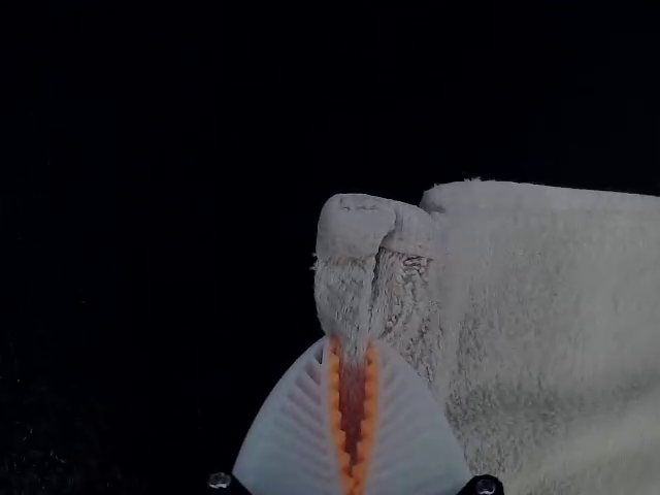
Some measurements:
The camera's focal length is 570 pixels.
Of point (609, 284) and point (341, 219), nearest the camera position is point (341, 219).
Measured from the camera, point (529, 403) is 15.2 cm away.
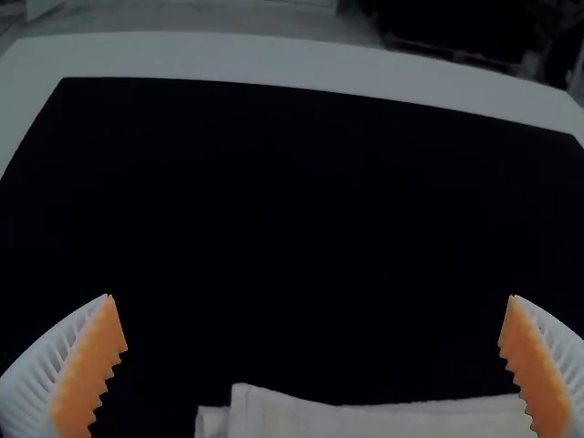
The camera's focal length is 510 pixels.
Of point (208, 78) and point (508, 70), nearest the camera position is point (208, 78).
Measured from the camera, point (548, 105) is 102.8 cm away.
